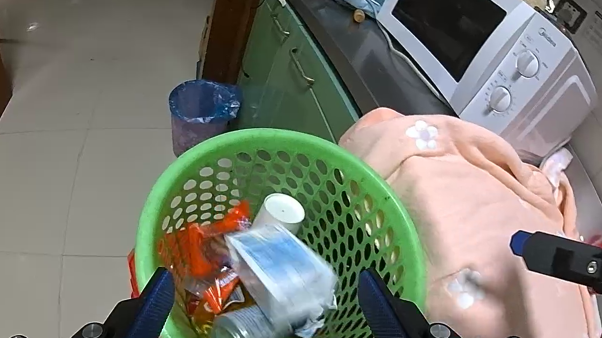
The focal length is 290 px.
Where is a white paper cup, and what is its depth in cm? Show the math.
Location: (281, 214)
Edge pixels: (259, 209), (304, 216)
Size in the image = √((304 - 259)² + (216 - 209)²) = 46 px
Actual size ≈ 5.5 cm
Depth = focal length × actual size / size in the image = 290 × 5.5 / 46 = 34.7 cm
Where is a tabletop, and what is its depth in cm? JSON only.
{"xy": [340, 31], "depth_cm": 47.9}
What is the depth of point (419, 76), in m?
0.44
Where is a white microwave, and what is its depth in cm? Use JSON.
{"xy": [483, 45], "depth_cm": 30.2}
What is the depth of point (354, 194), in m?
0.33
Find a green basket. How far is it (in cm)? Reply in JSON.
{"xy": [188, 192], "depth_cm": 27.6}
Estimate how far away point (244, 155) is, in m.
0.30
